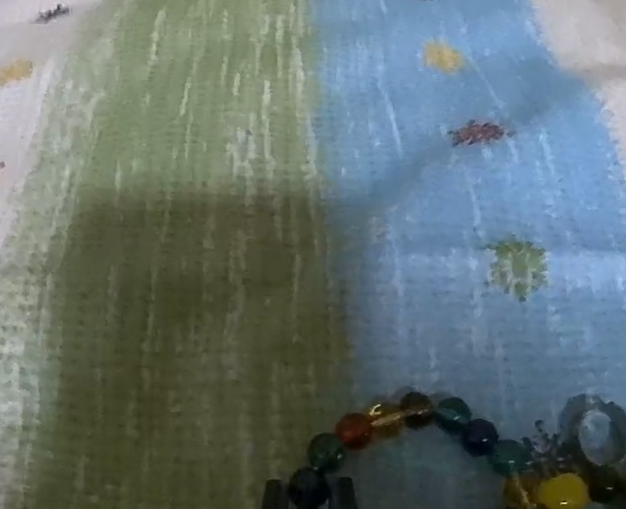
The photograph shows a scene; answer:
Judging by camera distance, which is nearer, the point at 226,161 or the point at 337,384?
the point at 337,384

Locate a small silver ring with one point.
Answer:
[596, 425]

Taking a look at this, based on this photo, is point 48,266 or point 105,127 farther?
point 105,127

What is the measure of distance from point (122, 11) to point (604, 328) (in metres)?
0.248

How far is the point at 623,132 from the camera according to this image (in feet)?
0.626

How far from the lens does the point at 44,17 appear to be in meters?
0.236

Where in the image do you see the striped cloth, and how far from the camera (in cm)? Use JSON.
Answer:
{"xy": [210, 148], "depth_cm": 17.8}

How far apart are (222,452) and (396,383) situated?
0.159 ft

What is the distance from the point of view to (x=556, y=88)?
206 mm

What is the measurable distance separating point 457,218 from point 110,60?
159mm

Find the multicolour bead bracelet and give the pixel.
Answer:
(456, 416)

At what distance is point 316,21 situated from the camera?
225mm

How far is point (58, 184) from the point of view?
0.555 ft

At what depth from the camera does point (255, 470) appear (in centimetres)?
11.9

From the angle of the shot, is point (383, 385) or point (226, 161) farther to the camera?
point (226, 161)

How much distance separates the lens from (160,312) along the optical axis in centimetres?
14.3

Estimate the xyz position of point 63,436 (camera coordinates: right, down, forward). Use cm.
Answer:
(-6.6, 4.5, 12.1)

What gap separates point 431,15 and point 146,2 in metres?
0.138

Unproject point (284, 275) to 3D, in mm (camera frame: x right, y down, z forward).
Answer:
(-8, 6, 151)

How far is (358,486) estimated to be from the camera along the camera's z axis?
0.118 meters
